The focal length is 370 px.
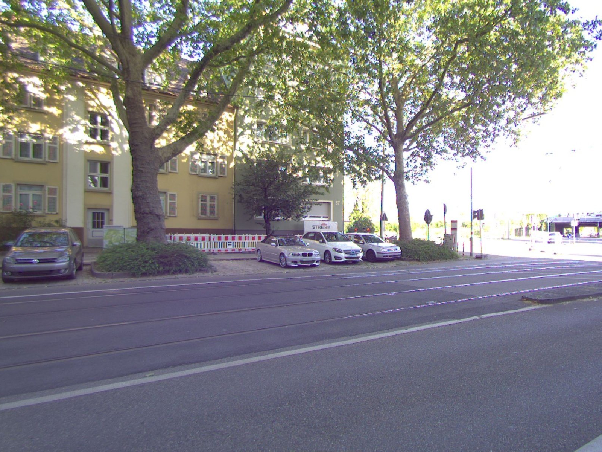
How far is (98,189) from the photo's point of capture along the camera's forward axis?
2414 centimetres

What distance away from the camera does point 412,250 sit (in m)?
19.7

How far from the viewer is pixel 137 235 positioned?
1458 centimetres

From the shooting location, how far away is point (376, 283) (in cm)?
974

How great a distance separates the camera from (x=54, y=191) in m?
23.1

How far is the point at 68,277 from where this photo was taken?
39.7ft

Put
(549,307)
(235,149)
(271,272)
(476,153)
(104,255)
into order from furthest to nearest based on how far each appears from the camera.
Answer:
(235,149) > (476,153) > (104,255) > (271,272) > (549,307)

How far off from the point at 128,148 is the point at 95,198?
11476 millimetres

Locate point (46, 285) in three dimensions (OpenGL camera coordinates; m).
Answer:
(-6.59, -1.49, -10.10)

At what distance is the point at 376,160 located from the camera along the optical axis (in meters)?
22.9

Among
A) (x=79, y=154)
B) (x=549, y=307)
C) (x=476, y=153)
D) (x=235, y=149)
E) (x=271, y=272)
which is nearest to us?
(x=549, y=307)

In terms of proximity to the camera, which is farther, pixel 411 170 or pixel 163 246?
pixel 411 170

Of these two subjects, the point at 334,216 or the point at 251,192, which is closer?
the point at 251,192

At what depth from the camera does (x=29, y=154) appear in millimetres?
22788

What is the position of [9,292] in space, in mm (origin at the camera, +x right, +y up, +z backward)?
(-6415, -1422, -8654)

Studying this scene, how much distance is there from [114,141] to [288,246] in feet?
50.3

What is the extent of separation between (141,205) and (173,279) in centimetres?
494

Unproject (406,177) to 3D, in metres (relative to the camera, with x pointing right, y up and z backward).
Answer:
(7.64, 3.34, -26.39)

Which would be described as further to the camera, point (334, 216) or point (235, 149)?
point (334, 216)

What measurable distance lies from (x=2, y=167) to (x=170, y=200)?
351 inches

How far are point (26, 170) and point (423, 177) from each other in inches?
959

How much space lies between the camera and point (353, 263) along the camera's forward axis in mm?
17220

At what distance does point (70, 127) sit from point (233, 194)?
34.9ft
